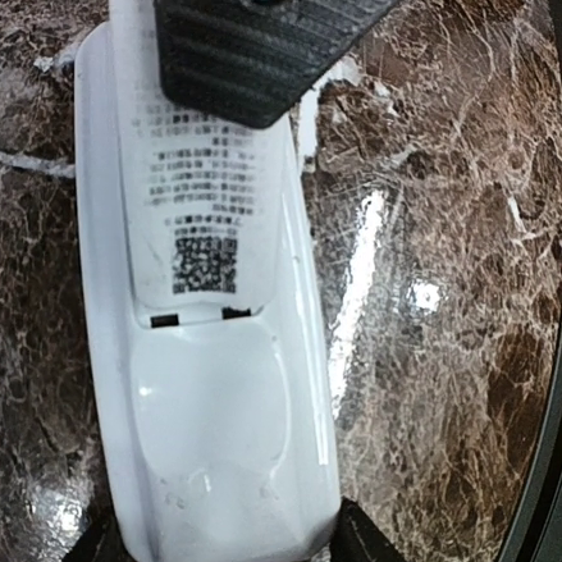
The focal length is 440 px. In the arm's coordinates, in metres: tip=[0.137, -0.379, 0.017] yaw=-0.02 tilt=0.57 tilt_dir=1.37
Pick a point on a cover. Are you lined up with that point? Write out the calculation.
Cover: pixel (200, 202)
Where the gripper would land: (231, 526)
Gap right in the picture ≈ -0.008 m
Gap up in the picture ≈ 0.063 m
Picture right, in the arm's axes = (cos(yaw), sin(yaw)) = (cos(-0.02), sin(-0.02)) = (1.000, -0.020)
Picture up, in the arm's axes = (-sin(yaw), cos(yaw)) = (0.020, 1.000)
Move = gap right × picture right + gap up × picture up = -0.008 × (1.000, -0.020) + 0.063 × (0.020, 1.000) = (-0.007, 0.063) m
Goal = tip + move = (0.137, -0.379) + (-0.007, 0.063) = (0.130, -0.316) m
Distance to move = √((-0.007)² + 0.063²) = 0.063 m
Lined up (within 0.02 m)? 0.063 ≥ 0.02, so no
